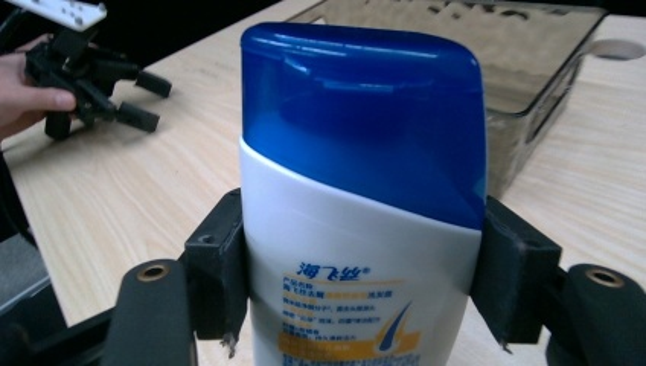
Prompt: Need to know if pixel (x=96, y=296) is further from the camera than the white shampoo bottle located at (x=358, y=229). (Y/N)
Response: Y

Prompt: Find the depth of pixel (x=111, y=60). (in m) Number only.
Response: 0.400

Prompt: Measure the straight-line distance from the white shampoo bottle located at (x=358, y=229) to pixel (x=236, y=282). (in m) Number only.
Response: 0.032

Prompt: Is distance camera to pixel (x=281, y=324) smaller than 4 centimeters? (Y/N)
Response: N

